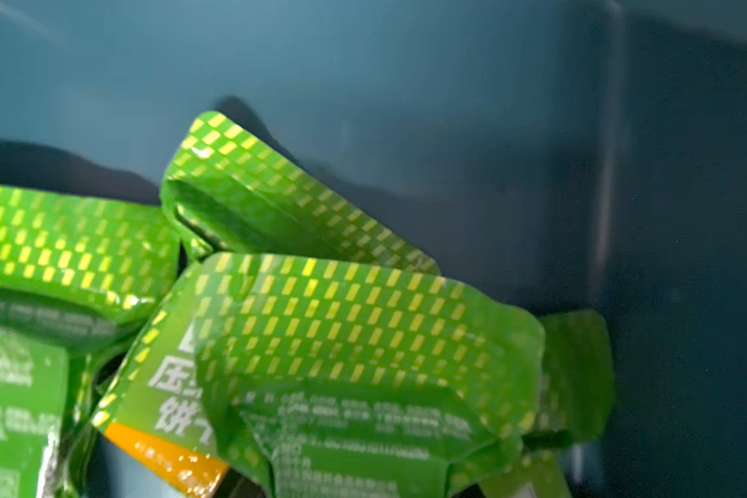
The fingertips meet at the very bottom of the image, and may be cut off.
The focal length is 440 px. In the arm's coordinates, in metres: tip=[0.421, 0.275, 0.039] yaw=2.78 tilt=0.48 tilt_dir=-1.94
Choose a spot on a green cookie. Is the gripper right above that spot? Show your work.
Green cookie: at (356, 409)
Spot straight below the gripper: (353, 496)
Offset right in the image ≈ 0.001 m
Offset up in the image ≈ 0.024 m
Image right, in the arm's axes = (cos(yaw), sin(yaw)) = (cos(2.78), sin(2.78)) = (-0.935, 0.354)
Image up, in the arm's axes = (-sin(yaw), cos(yaw)) = (-0.354, -0.935)
Move = offset right × image right + offset up × image up = 0.001 × (-0.935, 0.354) + 0.024 × (-0.354, -0.935) = (-0.009, -0.022) m
Goal = tip + move = (0.421, 0.275) + (-0.009, -0.022) = (0.412, 0.253) m
Length of the move = √((-0.009)² + (-0.022)²) = 0.024 m
Lined up (within 0.02 m)? 0.024 ≥ 0.02, so no
